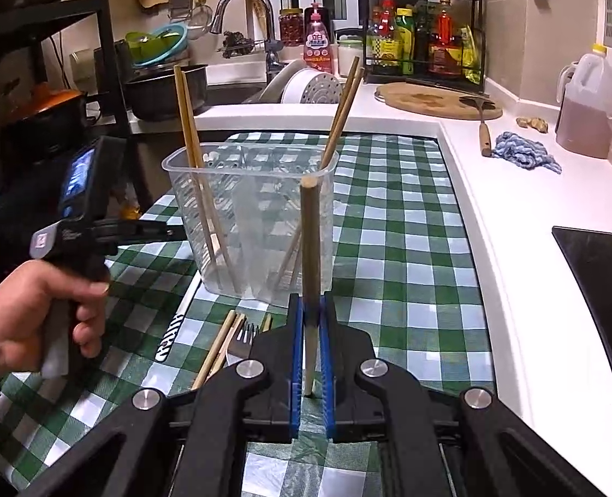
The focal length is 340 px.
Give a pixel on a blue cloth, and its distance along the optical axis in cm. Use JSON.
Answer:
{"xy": [526, 155], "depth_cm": 45.6}

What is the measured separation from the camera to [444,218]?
44.9 cm

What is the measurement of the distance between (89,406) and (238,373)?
0.889ft

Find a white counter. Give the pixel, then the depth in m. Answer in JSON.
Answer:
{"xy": [518, 204], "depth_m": 0.370}

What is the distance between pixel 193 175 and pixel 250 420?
234 millimetres

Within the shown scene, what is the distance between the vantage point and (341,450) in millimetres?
219

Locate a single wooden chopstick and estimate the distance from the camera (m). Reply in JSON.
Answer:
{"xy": [309, 259], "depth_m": 0.110}

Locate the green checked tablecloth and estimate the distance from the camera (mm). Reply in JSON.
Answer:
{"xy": [398, 248], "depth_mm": 401}

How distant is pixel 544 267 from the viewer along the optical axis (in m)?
0.28

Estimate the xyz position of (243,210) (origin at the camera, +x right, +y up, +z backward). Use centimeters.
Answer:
(-5.3, 3.1, -27.6)

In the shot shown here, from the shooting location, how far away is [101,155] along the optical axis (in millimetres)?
245

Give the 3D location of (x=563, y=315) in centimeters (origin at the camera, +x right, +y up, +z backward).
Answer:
(22.6, -6.4, -22.8)

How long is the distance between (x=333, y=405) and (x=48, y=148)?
0.90 meters

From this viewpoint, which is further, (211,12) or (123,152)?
(211,12)

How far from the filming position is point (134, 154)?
2.817 feet

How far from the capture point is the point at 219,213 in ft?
0.94

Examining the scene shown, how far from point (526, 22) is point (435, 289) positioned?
699 millimetres

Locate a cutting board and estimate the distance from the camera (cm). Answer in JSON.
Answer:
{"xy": [436, 101], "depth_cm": 72.1}

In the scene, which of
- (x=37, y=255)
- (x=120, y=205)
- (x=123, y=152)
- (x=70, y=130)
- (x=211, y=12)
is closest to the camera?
(x=37, y=255)

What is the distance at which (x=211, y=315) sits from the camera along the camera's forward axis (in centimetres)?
33.3

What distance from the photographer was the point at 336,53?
3.543ft

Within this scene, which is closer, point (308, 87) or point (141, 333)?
point (141, 333)

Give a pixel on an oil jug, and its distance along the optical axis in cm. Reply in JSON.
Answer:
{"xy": [586, 106], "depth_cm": 45.4}
